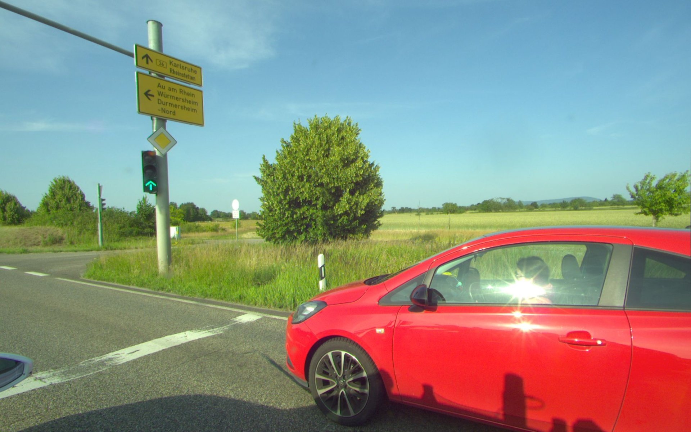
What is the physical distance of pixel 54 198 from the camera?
37515 millimetres

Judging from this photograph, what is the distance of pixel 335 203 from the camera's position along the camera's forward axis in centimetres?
1771

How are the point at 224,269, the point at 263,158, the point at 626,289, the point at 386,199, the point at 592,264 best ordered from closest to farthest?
1. the point at 592,264
2. the point at 626,289
3. the point at 224,269
4. the point at 263,158
5. the point at 386,199

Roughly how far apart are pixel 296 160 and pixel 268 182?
2.38 metres

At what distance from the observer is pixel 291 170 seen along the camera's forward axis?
1740 centimetres

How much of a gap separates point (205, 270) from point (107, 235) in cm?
2240

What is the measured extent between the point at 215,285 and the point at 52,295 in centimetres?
347

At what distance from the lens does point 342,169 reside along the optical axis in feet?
59.2

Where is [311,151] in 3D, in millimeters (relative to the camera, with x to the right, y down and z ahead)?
(-1672, -3340, 17237)

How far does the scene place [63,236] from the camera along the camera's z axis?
2574 centimetres

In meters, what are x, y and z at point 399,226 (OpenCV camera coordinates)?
(8.48, 0.65, 55.85)

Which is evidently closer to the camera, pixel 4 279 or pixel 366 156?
pixel 4 279

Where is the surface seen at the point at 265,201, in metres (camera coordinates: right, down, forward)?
(-4.04, -1.01, 17.65)

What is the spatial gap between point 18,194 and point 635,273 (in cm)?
6401

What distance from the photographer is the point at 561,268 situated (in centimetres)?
229

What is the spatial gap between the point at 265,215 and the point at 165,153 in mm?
7983

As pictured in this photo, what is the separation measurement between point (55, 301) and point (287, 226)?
11.2 metres

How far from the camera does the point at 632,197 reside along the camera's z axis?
72.8 feet

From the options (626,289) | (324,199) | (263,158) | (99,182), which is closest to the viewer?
(626,289)

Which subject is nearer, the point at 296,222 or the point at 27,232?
the point at 296,222

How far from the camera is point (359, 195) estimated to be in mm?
18426

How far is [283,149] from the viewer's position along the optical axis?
18.1 meters

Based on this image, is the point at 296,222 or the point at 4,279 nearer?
the point at 4,279
